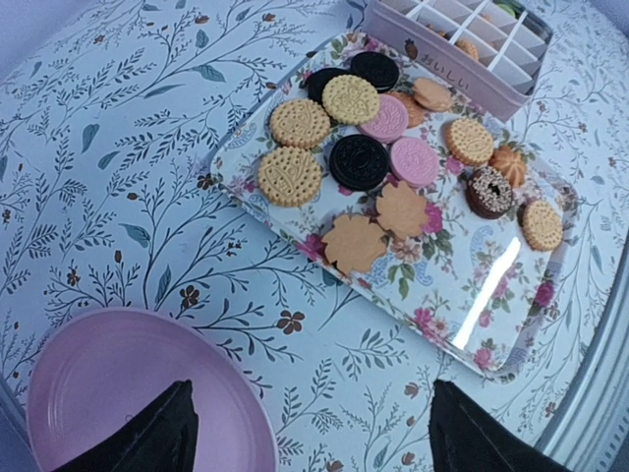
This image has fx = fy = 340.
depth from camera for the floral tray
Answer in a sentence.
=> It's about 245 millimetres away.
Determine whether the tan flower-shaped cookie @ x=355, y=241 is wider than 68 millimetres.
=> no
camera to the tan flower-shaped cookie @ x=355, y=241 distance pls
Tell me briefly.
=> 233 millimetres, roughly.
